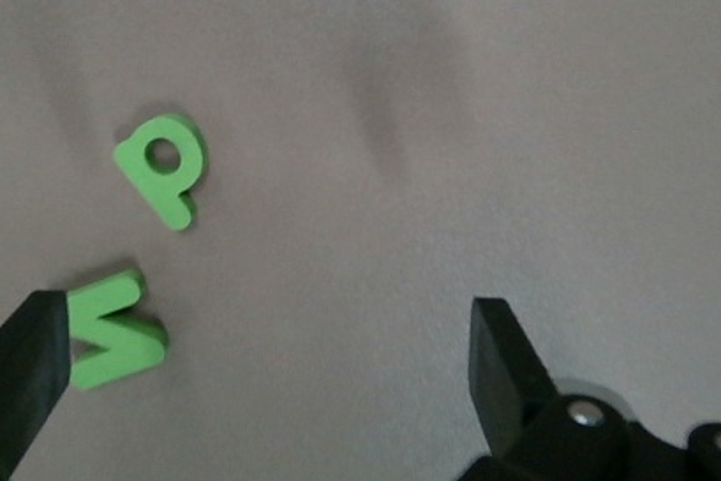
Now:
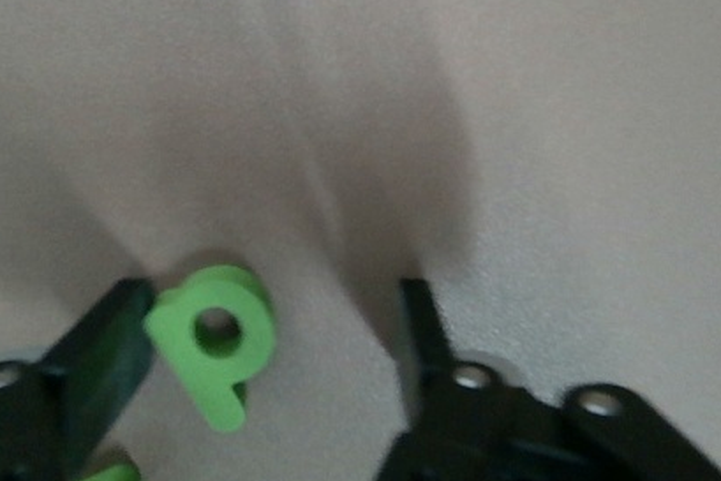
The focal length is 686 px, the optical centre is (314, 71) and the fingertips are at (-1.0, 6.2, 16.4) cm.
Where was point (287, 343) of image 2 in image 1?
[223, 166]
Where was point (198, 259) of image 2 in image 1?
[148, 110]
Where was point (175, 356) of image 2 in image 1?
[136, 177]
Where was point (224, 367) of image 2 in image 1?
[171, 180]
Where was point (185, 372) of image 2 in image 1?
[145, 188]
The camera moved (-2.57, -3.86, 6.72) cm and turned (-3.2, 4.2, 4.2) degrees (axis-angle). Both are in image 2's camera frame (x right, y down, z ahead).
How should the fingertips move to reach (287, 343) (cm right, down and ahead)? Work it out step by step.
In image 1: (223, 166)
Lens distortion: small
With the camera's turn undone = (223, 166) rotated by (3.2, -4.2, -4.2) degrees = (178, 136)
Disparity in y = 136 - 343 = -207 px
Pixels from centre = 136 - 71 = 65 px
Depth = (focal length × move down - pixels from centre × move ahead) / disparity = (686 × (-3.86) - 65 × 6.72) / (-207) = (-2647.96 - 436.8) / (-207) = -3084.76 / (-207) = 14.9 cm
Right of the camera = (x - centre x) × depth / focal length = (287 - 314) × 14.9 / 686 = -0.6 cm
Down from the camera = (y - centre y) × depth / focal length = (343 - 71) × 14.9 / 686 = 5.9 cm
From the fingertips = (right, down, depth) - fingertips = (-0.6, 5.9, 14.9) - (-1.0, 6.2, 16.4) = (0.4, -0.3, -1.5) cm
Between the fingers? yes
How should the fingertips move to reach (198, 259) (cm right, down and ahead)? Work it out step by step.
In image 1: (148, 110)
Lens distortion: small
With the camera's turn undone = (148, 110) rotated by (3.2, -4.2, -4.2) degrees = (96, 86)
Disparity in y = 86 - 259 = -173 px
Pixels from centre = 86 - 71 = 15 px
Depth = (focal length × move down - pixels from centre × move ahead) / disparity = (686 × (-3.86) - 15 × 6.72) / (-173) = (-2647.96 - 100.8) / (-173) = -2748.76 / (-173) = 15.9 cm
Right of the camera = (x - centre x) × depth / focal length = (198 - 314) × 15.9 / 686 = -2.7 cm
Down from the camera = (y - centre y) × depth / focal length = (259 - 71) × 15.9 / 686 = 4.4 cm
From the fingertips = (right, down, depth) - fingertips = (-2.7, 4.4, 15.9) - (-1.0, 6.2, 16.4) = (-1.7, -1.8, -0.5) cm
Between the fingers? no
